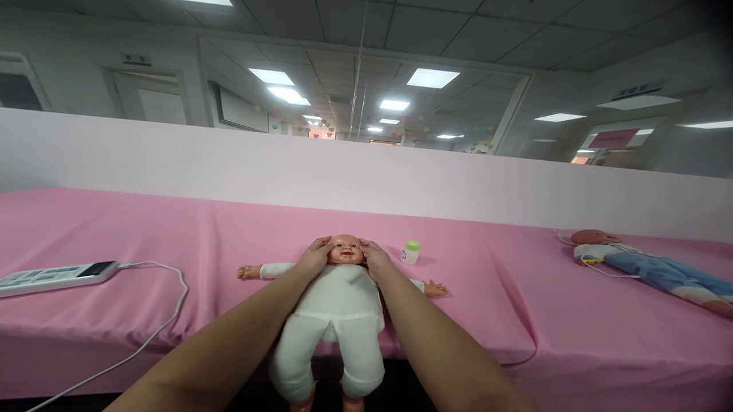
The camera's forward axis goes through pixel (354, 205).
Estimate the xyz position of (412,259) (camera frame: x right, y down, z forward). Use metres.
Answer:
(0.178, 0.222, 0.561)

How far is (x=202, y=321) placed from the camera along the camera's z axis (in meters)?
0.336

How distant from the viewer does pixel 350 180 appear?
4.133 ft

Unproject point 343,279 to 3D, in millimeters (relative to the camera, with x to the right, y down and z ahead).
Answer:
(-24, 210, 388)

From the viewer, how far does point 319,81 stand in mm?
2649

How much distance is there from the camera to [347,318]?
0.994ft

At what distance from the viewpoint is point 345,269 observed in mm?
433

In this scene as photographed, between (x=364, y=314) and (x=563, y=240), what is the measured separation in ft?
4.187

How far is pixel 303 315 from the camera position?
31.4cm

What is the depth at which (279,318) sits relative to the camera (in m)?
0.304

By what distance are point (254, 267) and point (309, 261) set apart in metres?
0.172

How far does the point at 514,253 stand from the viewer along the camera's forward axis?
0.724 meters

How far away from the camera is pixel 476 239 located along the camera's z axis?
2.677 feet

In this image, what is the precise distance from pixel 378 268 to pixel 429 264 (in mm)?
251

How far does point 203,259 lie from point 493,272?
85.1 centimetres

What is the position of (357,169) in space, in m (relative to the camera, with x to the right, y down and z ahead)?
(0.024, -0.322, 1.241)

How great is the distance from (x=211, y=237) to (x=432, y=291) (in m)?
0.706
